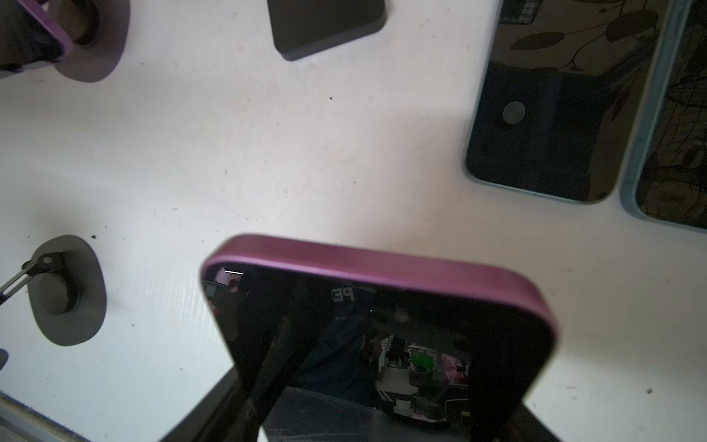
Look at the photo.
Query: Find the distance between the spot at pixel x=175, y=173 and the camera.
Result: 7.1 inches.
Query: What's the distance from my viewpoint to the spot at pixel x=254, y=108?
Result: 6.5 inches.
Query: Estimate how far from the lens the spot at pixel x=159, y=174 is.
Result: Depth: 7.2 inches.
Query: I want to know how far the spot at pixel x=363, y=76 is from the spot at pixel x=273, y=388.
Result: Estimated: 5.9 inches.
